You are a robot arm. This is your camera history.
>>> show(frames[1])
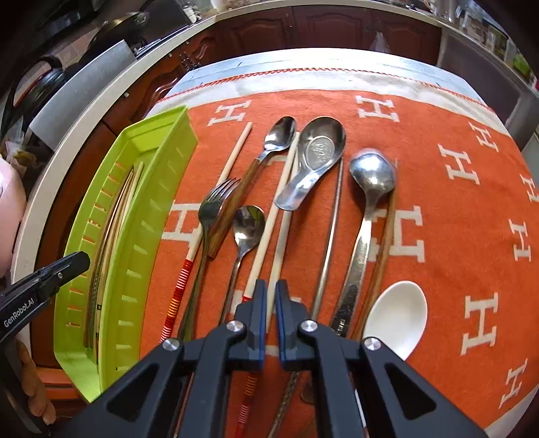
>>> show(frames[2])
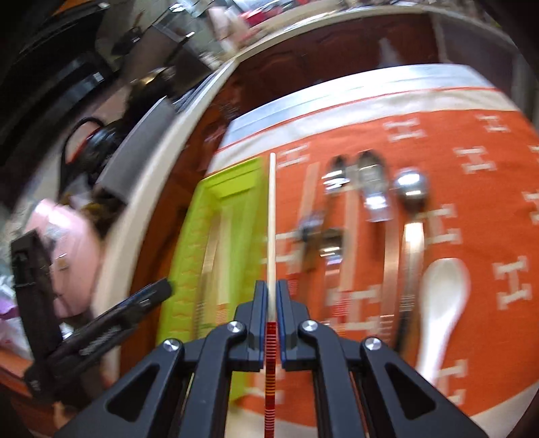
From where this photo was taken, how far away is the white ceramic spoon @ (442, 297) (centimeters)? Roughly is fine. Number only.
12

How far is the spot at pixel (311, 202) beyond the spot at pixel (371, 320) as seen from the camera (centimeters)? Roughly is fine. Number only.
9

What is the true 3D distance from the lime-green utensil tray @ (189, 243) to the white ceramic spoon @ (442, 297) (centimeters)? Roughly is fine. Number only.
31

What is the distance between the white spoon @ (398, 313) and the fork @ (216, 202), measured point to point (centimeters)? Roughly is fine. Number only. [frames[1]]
14

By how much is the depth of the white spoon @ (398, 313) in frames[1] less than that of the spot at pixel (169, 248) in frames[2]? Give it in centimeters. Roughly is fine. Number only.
31

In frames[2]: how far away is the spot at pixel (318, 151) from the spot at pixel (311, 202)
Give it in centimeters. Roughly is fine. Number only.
9

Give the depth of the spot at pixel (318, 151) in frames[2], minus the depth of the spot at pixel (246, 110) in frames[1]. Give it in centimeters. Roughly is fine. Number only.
6

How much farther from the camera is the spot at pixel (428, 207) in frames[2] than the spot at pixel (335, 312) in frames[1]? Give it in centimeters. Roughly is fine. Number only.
5

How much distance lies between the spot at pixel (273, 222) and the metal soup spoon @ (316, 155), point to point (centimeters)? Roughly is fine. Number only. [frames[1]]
7

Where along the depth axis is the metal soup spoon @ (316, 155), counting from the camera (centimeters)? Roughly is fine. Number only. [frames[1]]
16

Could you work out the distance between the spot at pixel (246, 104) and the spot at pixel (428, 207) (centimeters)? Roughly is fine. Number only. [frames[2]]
93

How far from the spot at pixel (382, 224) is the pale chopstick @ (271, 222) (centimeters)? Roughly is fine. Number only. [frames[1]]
8

